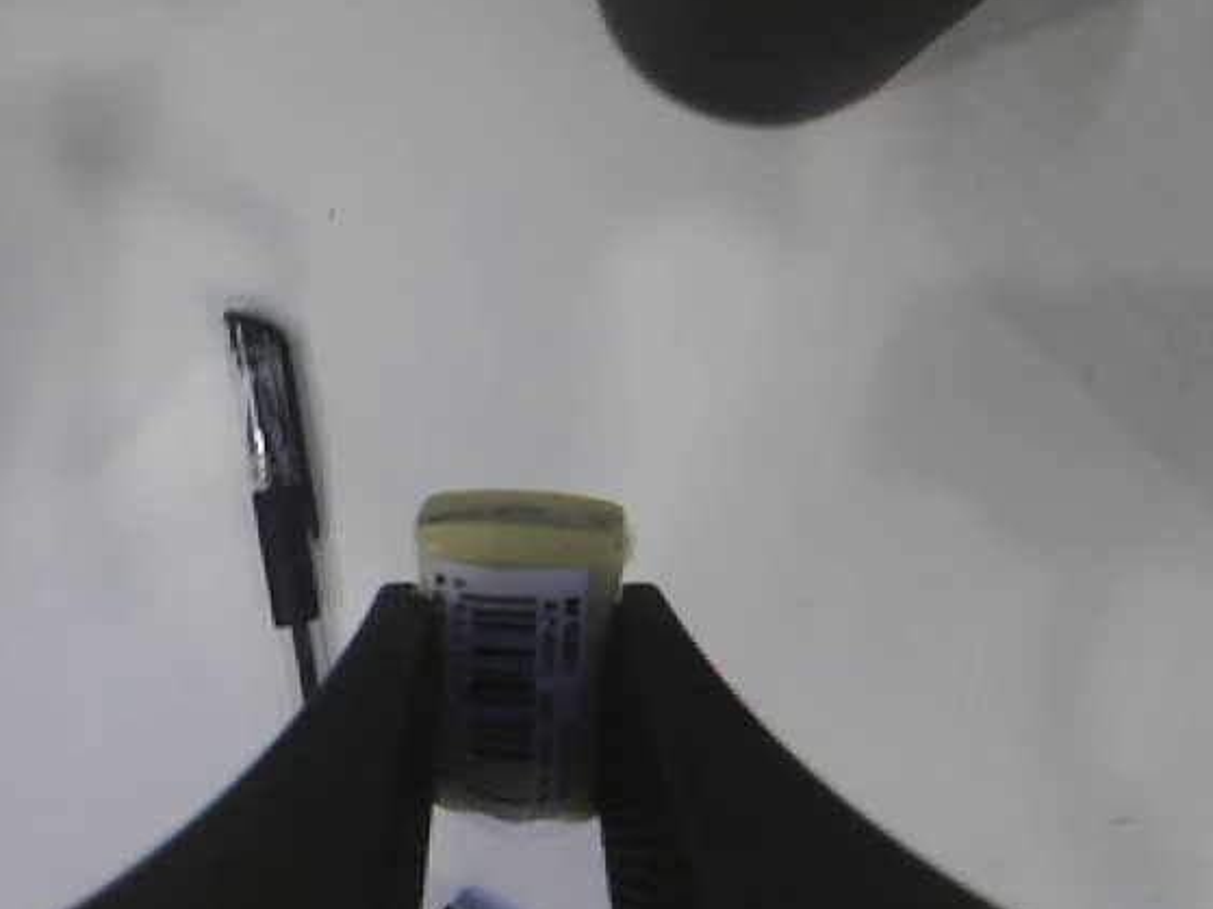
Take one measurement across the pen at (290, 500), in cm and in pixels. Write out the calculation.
Physical size ≈ 1.3 cm
Edge pixels: (255, 506), (315, 497)
Size in pixels = sqrt((315 - 255)^2 + (506 - 497)^2) = 61 px
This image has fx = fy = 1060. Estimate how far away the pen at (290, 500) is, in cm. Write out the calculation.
Distance from the camera = focal length * physical size / size in pixels = 1060 * 1.3 / 61 = 22.6 cm
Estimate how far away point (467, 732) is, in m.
0.107
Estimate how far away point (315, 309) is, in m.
0.238
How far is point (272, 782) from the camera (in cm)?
7.9
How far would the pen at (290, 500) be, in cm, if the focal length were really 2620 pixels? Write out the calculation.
Distance from the camera = focal length * physical size / size in pixels = 2620 * 1.3 / 61 = 55.8 cm
